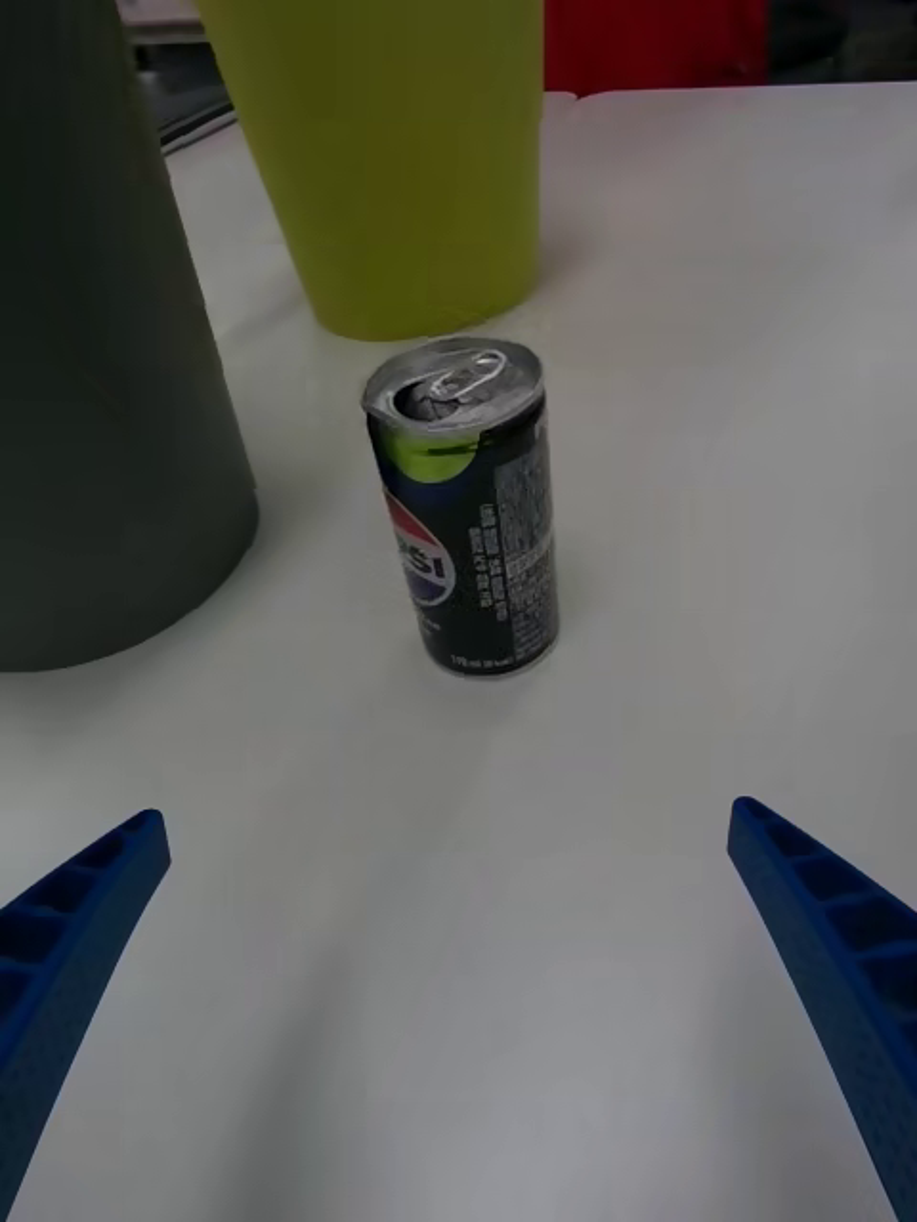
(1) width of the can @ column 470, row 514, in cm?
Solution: 4.9
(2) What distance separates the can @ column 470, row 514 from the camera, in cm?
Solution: 21.1
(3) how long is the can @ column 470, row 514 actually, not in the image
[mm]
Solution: 111
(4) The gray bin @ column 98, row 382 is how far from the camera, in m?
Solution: 0.243
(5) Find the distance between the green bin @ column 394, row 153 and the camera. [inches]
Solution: 15.1
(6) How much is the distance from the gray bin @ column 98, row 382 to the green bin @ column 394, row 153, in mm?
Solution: 231
